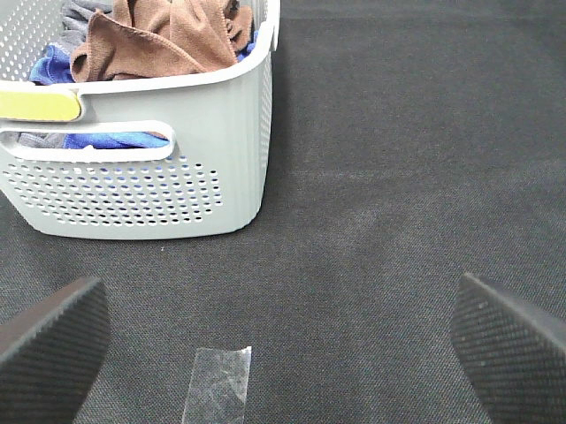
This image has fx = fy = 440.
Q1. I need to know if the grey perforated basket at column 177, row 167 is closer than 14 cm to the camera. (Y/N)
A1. N

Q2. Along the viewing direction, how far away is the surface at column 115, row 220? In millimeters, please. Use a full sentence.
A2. The surface at column 115, row 220 sits 377 mm from the camera.

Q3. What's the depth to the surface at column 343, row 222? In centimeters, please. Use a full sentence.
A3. In this image, the depth of the surface at column 343, row 222 is roughly 42.8 cm.

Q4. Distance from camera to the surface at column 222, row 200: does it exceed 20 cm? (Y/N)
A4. Y

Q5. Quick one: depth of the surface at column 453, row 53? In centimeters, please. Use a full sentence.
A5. The depth of the surface at column 453, row 53 is 61.3 cm.

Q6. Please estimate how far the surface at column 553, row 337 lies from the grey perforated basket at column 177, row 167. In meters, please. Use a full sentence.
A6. From the surface at column 553, row 337 to the grey perforated basket at column 177, row 167 it is 0.279 m.

